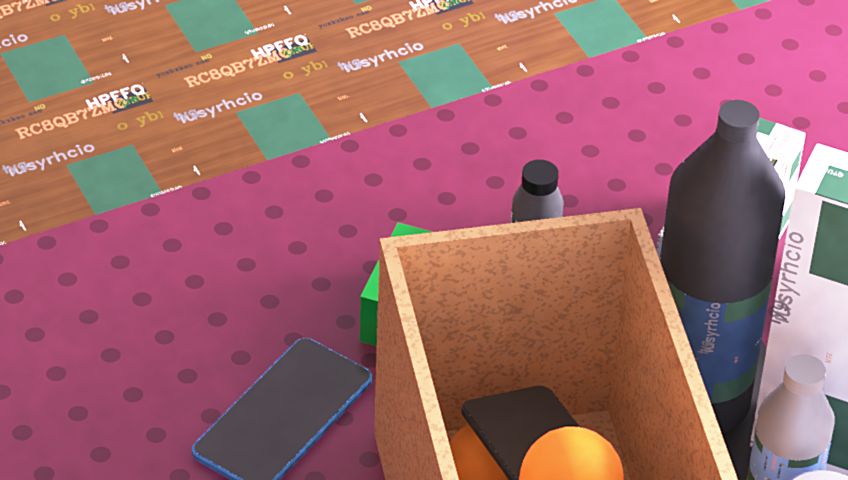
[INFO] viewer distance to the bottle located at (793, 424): 6.9 feet
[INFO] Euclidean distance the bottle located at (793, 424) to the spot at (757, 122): 0.7 feet
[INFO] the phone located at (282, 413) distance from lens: 7.4 feet
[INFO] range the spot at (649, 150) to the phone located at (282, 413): 1.5 feet
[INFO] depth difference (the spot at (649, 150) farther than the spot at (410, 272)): 1.3 feet
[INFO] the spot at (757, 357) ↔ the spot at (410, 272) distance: 1.0 feet
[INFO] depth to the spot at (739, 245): 6.9 feet
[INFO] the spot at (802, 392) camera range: 6.8 feet
